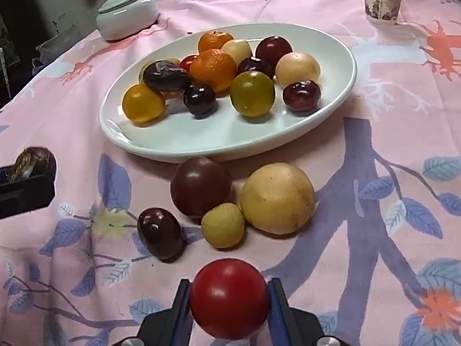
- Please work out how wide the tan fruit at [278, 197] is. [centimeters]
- About 4.4 centimetres
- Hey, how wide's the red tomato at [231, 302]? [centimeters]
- About 2.8 centimetres
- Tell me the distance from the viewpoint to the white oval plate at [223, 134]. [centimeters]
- About 24.8 centimetres
